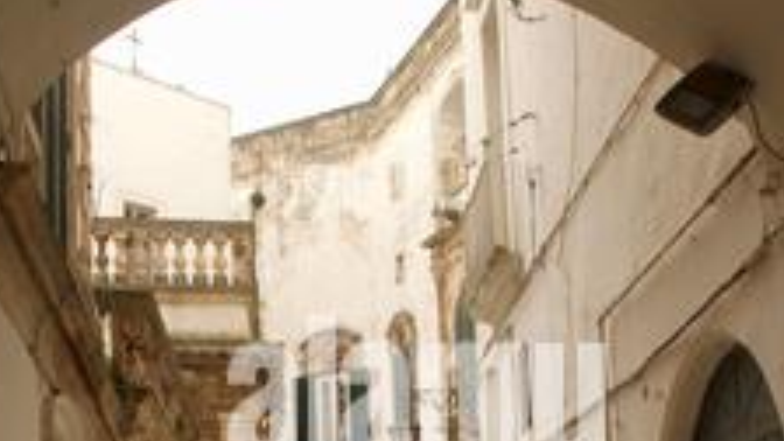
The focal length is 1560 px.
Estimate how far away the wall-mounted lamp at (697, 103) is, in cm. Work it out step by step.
Opposite edges: (738, 67), (677, 128)
True size ≈ 35.0 cm
Size in the image = √((738 − 677)² + (128 − 67)²) = 86 px
Distance from the camera = focal length × true size ÷ size in the image = 1560 × 35.0 ÷ 86 = 634.9 cm
